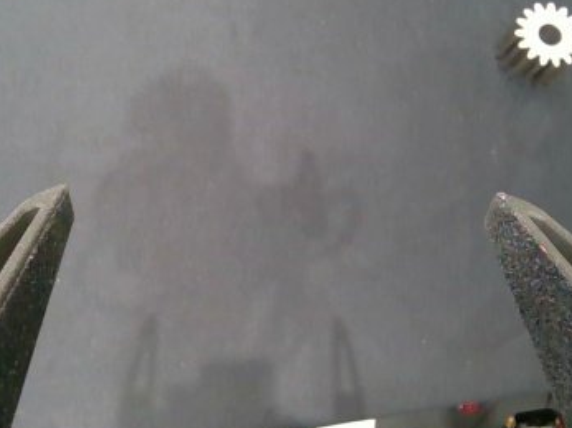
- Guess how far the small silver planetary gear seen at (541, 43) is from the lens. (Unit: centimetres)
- 31.9 cm
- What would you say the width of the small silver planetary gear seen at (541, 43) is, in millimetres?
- 41 mm
